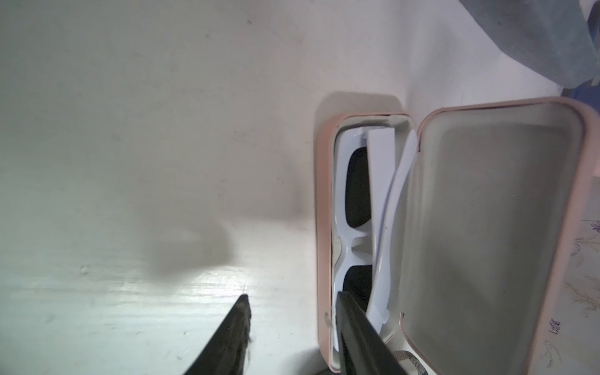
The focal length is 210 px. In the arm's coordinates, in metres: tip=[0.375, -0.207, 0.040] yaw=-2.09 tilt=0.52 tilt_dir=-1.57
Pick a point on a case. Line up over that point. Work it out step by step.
Case: at (322, 227)
Spot straight below the gripper: (273, 266)
Error right in the picture ≈ 0.030 m
Error up in the picture ≈ 0.020 m
Picture right, in the arm's axes = (cos(yaw), sin(yaw)) = (cos(-2.09), sin(-2.09)) = (-0.496, -0.868)
Picture up, in the arm's axes = (-sin(yaw), cos(yaw)) = (0.868, -0.496)
Move = error right · picture right + error up · picture up = 0.030 · (-0.496, -0.868) + 0.020 · (0.868, -0.496) = (0.002, -0.036) m
New position = tip + move = (0.375, -0.207) + (0.002, -0.036) = (0.377, -0.243) m
Length of the move = √(0.002² + (-0.036)²) = 0.036 m
Lined up already (within 0.02 m)? 0.036 ≥ 0.02, so no
